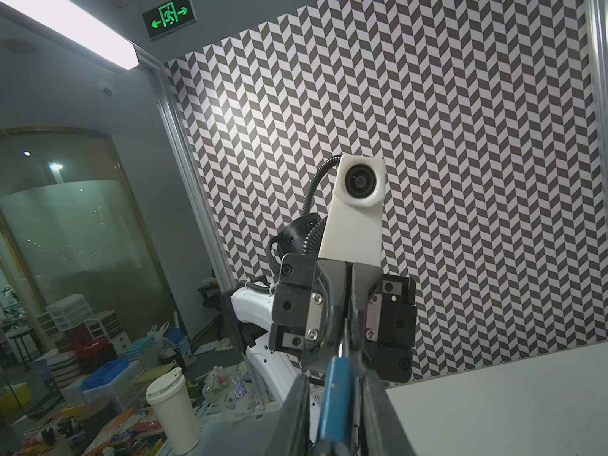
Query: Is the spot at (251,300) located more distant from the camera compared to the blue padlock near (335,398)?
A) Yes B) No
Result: A) Yes
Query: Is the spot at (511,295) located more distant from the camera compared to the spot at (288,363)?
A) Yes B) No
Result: A) Yes
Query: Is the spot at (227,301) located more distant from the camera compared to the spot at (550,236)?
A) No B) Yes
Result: A) No
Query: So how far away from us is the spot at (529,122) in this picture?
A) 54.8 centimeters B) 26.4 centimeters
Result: A) 54.8 centimeters
